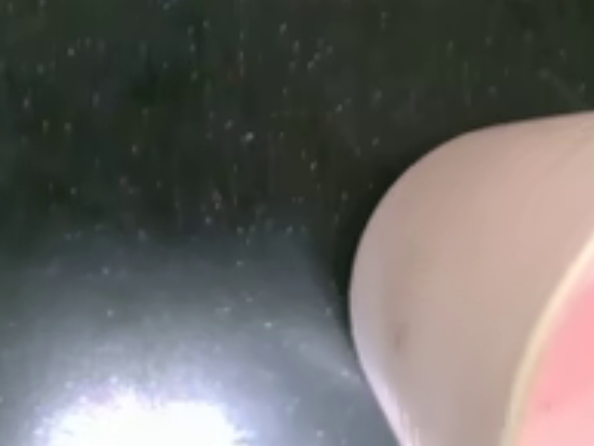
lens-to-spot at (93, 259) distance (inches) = 6.7
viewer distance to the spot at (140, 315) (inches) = 6.8
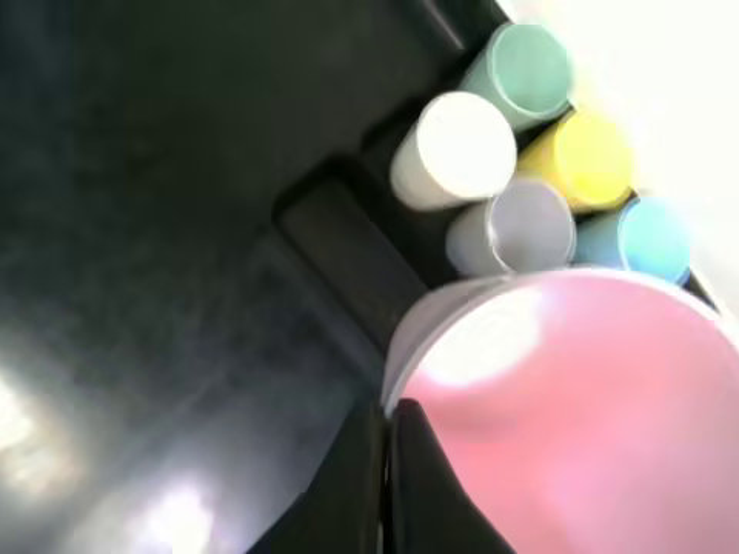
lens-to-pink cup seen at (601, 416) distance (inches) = 5.1
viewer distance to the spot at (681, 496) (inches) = 4.3
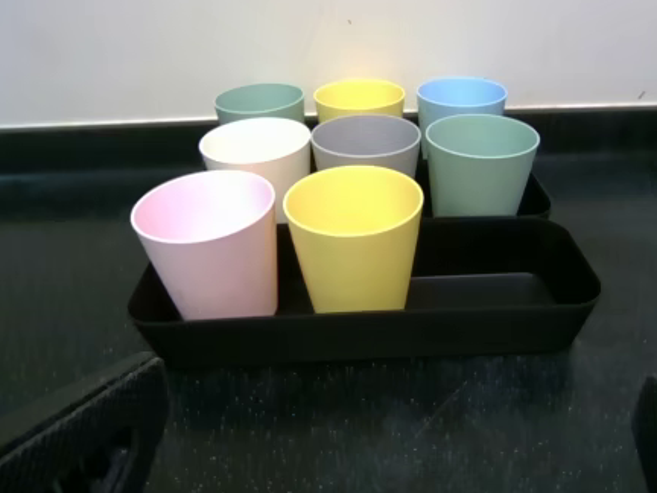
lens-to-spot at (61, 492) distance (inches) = 2.9
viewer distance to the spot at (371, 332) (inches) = 10.7
